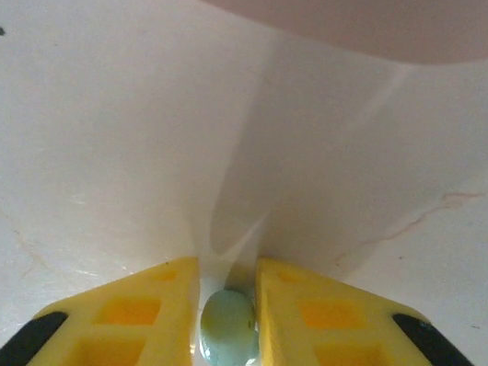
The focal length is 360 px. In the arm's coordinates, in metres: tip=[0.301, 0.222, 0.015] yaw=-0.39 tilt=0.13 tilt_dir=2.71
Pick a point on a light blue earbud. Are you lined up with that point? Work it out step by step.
Light blue earbud: at (230, 329)
Spot straight below the gripper: (228, 273)
Gap right in the picture: about 0.002 m
Gap up in the picture: about -0.008 m
Picture right, in the arm's axes = (cos(yaw), sin(yaw)) = (cos(-0.39), sin(-0.39)) = (0.925, -0.380)
Picture up, in the arm's axes = (-sin(yaw), cos(yaw)) = (0.380, 0.925)
Move = gap right * picture right + gap up * picture up = 0.002 * (0.925, -0.380) + (-0.008) * (0.380, 0.925) = (-0.001, -0.008) m
Goal = tip + move = (0.301, 0.222) + (-0.001, -0.008) = (0.300, 0.214) m
Length of the move = sqrt((-0.001)^2 + (-0.008)^2) = 0.008 m
Lined up (within 0.02 m)? 0.008 < 0.02, so yes
